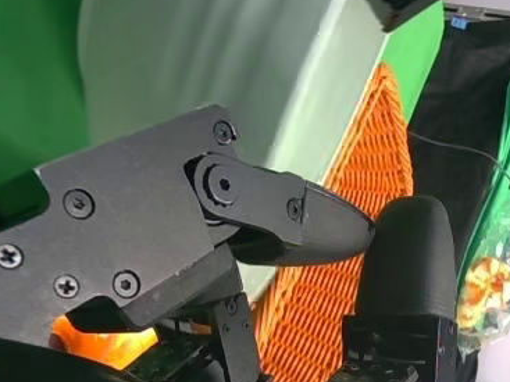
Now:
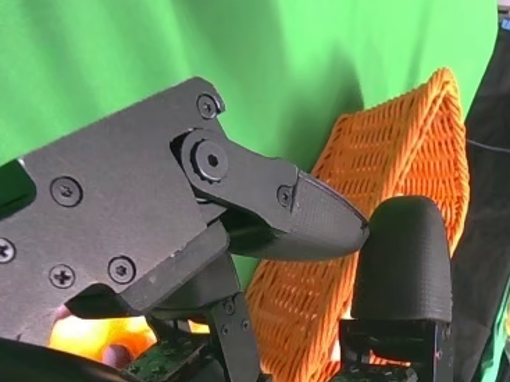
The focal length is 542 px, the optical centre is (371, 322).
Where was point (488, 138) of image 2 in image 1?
[437, 134]
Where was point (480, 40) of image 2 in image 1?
[425, 38]
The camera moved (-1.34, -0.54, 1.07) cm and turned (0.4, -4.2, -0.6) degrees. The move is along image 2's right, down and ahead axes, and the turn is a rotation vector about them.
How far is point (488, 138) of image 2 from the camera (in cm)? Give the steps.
In image 1: (437, 134)
Lens distortion: small
Without the rotation = (437, 134) rotated by (-0.4, 4.2, 0.6) degrees = (480, 137)
Parallax in x = 480 - 488 = -8 px, too small to triangulate
Estimated depth ≈ 108.6 cm
